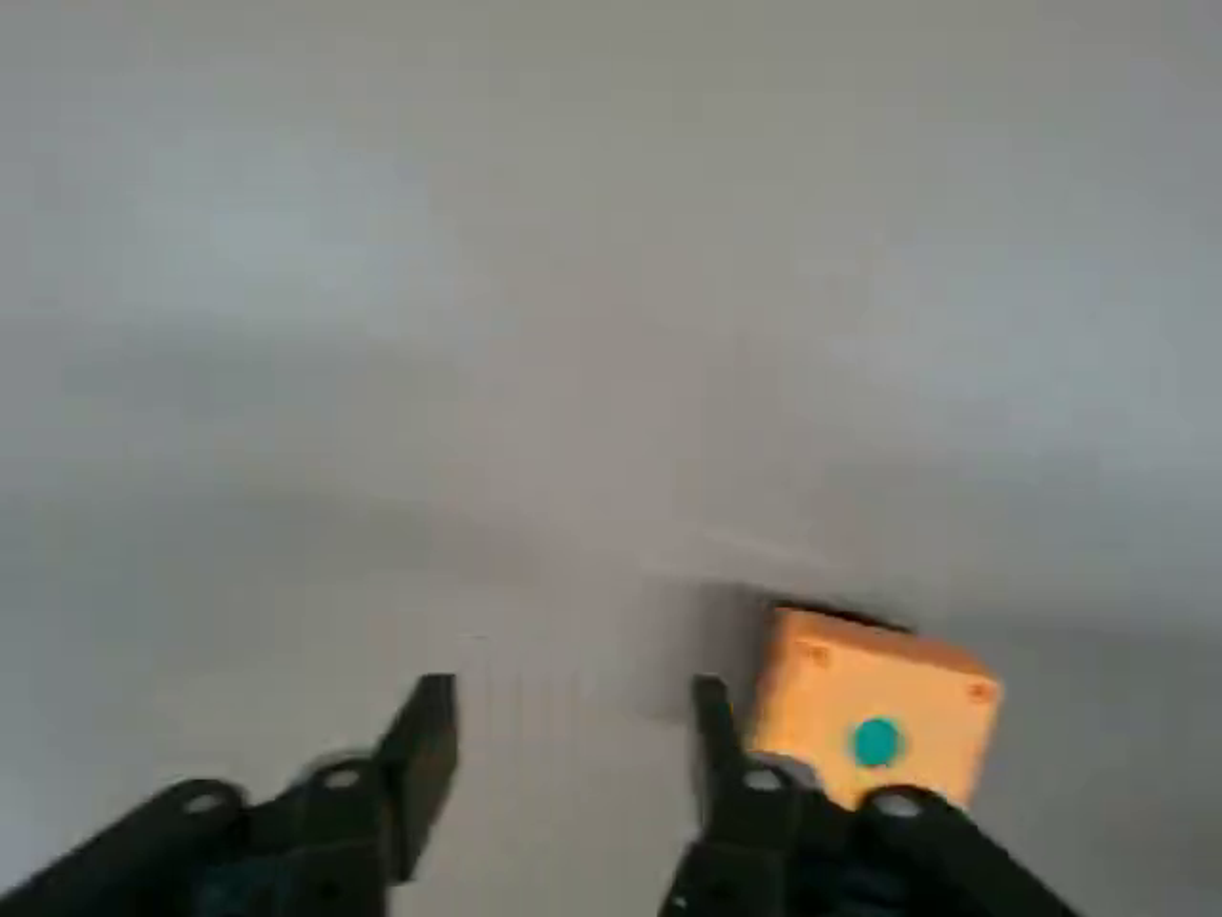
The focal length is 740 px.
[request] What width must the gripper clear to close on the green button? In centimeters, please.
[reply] ~2.1 centimeters.
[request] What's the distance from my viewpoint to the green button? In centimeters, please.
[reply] ~30.7 centimeters.
